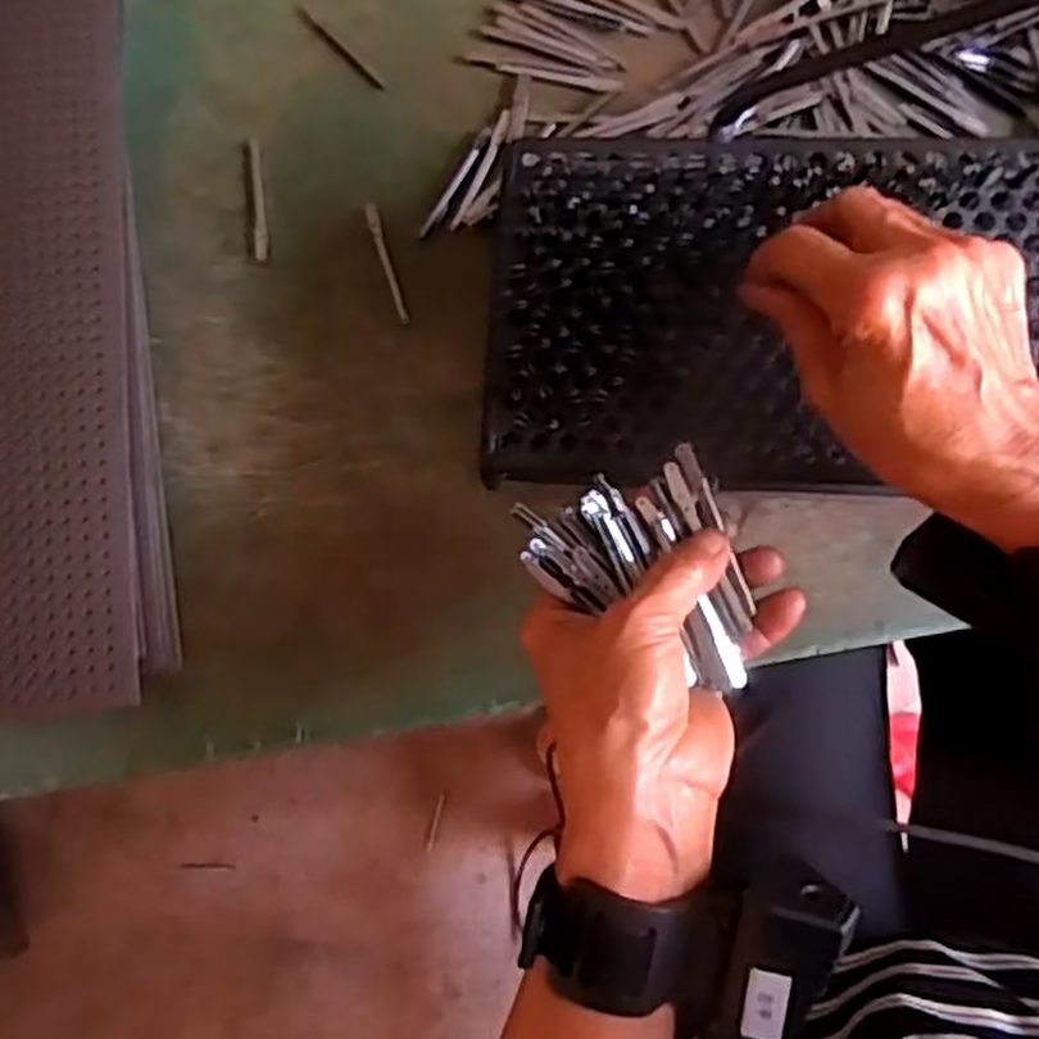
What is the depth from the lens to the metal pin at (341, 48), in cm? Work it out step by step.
Edges: (297, 7), (384, 89)
Real size across the view ≈ 6.4 cm
Size in pixels = √((384 − 297)² + (89 − 7)²) = 120 px
Focal length ≈ 920 px
Depth = focal length × real size ÷ size in pixels = 920 × 6.4 ÷ 120 = 49.1 cm
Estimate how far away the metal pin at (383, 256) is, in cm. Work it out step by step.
Edges: (368, 203), (404, 324)
Real size across the view ≈ 6.4 cm
Size in pixels = √((404 − 368)² + (324 − 203)²) = 126 px
Depth = focal length × real size ÷ size in pixels = 920 × 6.4 ÷ 126 = 46.7 cm
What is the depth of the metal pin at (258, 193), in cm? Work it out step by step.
Edges: (257, 140), (261, 263)
Real size across the view ≈ 6.6 cm
Size in pixels = √((261 − 257)² + (263 − 140)²) = 123 px
Depth = focal length × real size ÷ size in pixels = 920 × 6.6 ÷ 123 = 49.4 cm
